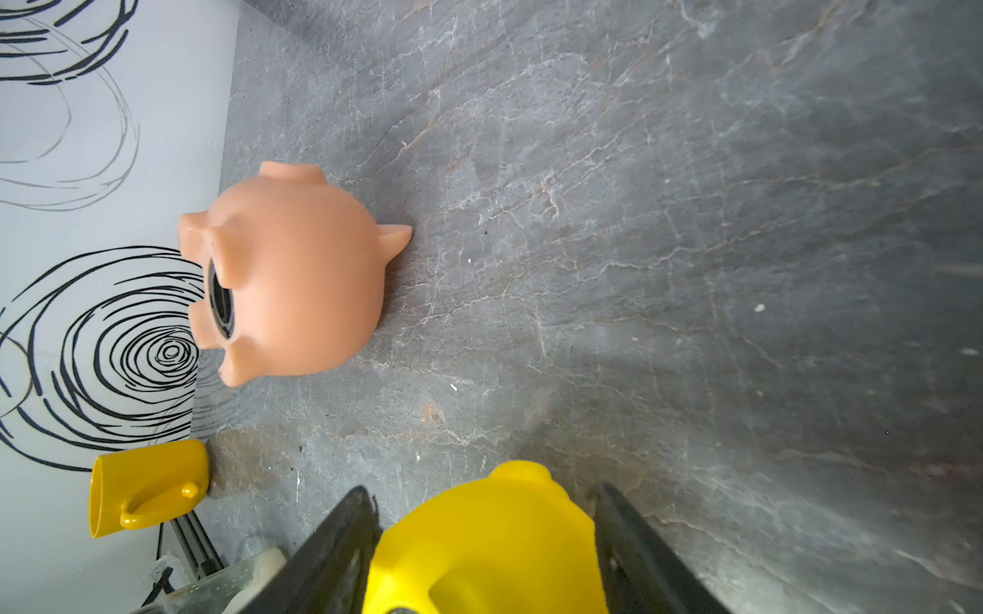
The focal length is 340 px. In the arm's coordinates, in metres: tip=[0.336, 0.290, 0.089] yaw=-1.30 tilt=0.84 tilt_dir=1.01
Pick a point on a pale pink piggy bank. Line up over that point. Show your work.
Pale pink piggy bank: at (286, 281)
Where the gripper would land: (586, 443)
Error right in the image ≈ -0.119 m
Error up in the image ≈ 0.069 m
Image right, in the arm's axes = (cos(yaw), sin(yaw)) = (cos(-1.30), sin(-1.30)) = (0.267, -0.964)
Image up, in the arm's axes = (-sin(yaw), cos(yaw)) = (0.964, 0.267)
Move = error right * image right + error up * image up = -0.119 * (0.267, -0.964) + 0.069 * (0.964, 0.267) = (0.035, 0.133) m
Goal = tip + move = (0.336, 0.290) + (0.035, 0.133) = (0.371, 0.423) m
Distance to move = sqrt(0.035^2 + 0.133^2) = 0.138 m
Lined up to begin with (within 0.02 m)? 0.138 >= 0.02, so no
